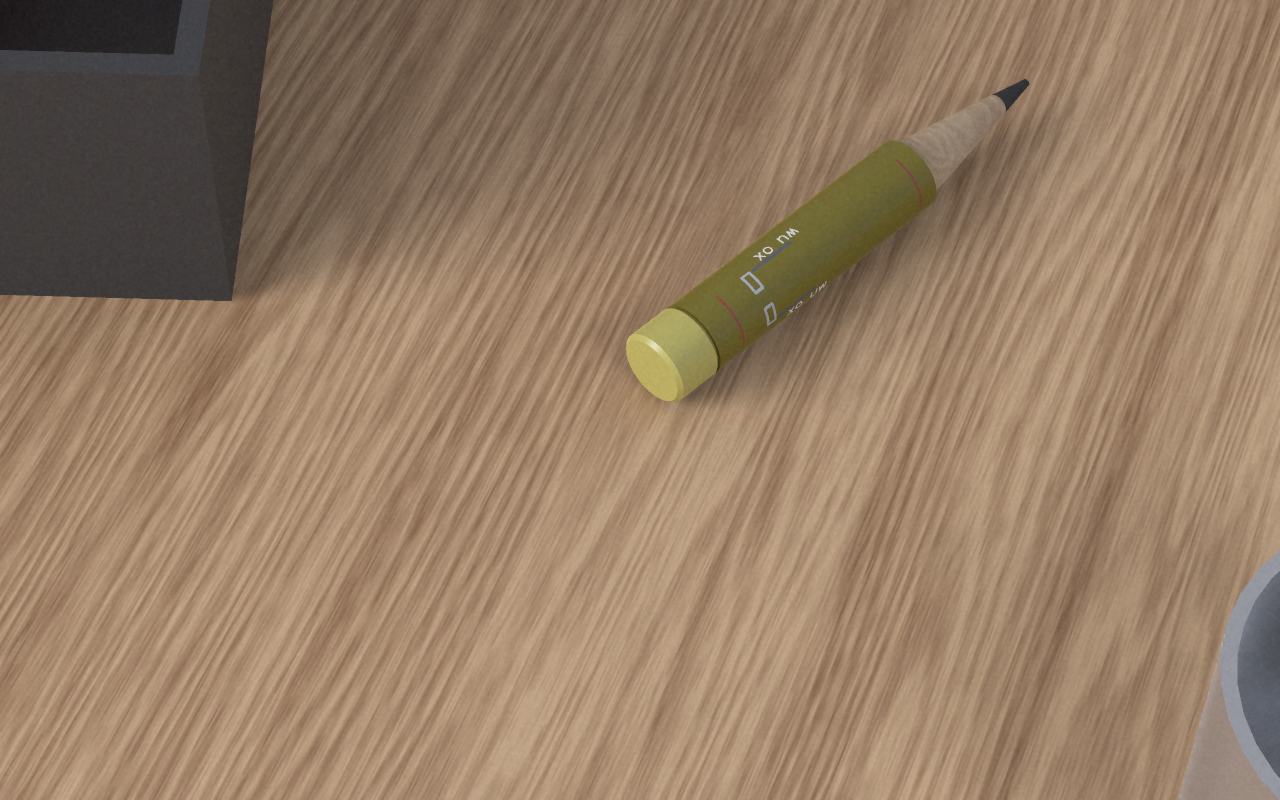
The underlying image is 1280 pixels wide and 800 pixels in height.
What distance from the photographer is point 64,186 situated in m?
0.707

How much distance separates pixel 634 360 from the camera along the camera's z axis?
2.354 ft

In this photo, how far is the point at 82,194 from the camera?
709mm

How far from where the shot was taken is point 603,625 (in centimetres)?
68.4

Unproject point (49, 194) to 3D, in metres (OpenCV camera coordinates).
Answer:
(-0.131, -0.045, 0.710)

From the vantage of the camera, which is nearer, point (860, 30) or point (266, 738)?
point (266, 738)

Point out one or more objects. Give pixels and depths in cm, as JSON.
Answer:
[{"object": "marker", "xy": [805, 252], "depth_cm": 72.5}]

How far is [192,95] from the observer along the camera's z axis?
68.3 cm

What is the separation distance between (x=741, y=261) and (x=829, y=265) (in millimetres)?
21

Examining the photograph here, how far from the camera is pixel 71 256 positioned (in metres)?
0.726

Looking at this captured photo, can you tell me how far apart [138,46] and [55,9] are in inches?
0.98

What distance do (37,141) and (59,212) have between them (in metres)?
0.023

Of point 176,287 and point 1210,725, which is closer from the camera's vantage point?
point 1210,725

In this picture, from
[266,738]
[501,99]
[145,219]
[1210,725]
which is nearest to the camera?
[1210,725]

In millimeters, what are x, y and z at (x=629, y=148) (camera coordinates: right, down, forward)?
(-3, -60, 767)

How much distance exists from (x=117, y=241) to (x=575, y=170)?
0.366ft

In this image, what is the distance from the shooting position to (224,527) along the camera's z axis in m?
0.698

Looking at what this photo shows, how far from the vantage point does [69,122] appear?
691mm
